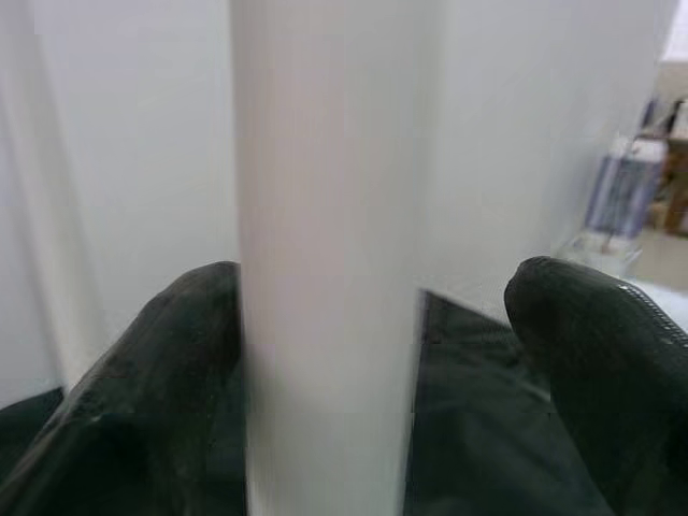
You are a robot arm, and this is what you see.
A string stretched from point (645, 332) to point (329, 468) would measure 2.3 inches.
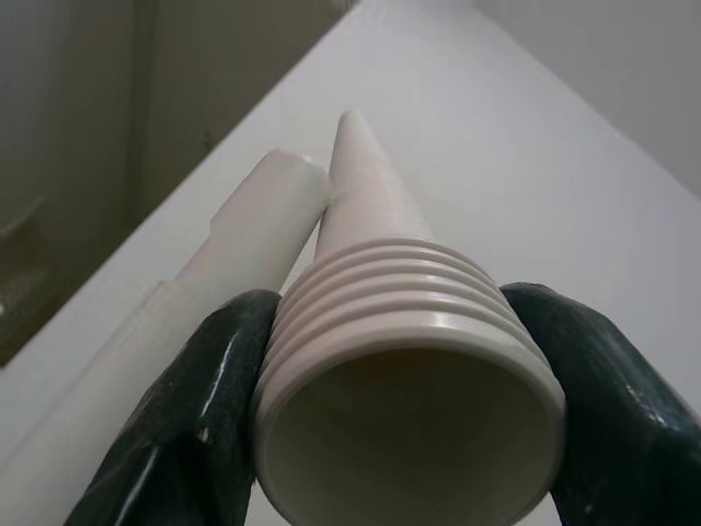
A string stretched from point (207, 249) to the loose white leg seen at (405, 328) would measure 2.7 inches.
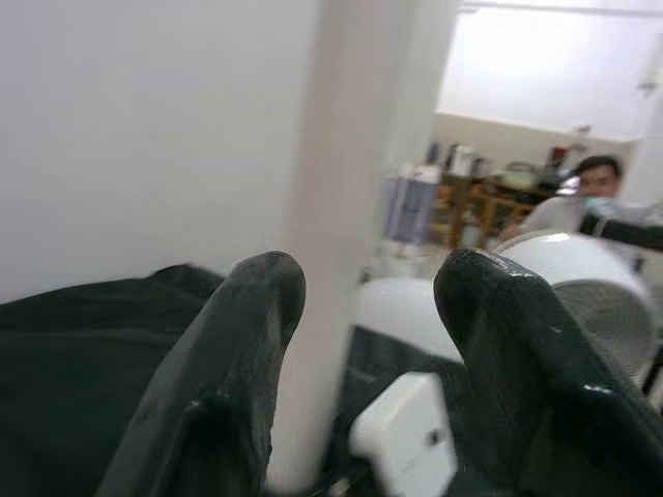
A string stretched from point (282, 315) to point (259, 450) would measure 1.1 inches.
